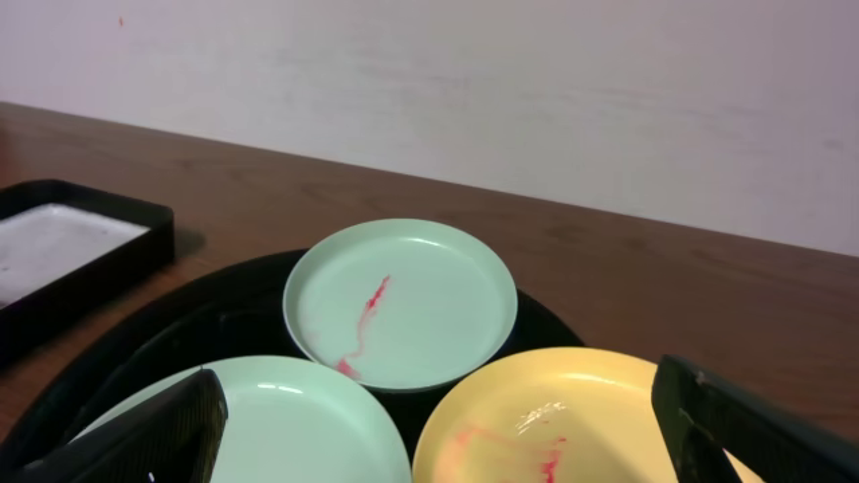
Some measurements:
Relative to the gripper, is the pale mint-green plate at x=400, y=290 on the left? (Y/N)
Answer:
Y
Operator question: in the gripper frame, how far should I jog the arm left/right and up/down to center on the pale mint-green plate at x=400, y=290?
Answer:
left: 0.9 in; down: 4.7 in
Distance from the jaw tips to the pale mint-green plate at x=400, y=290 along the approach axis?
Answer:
9.7 in
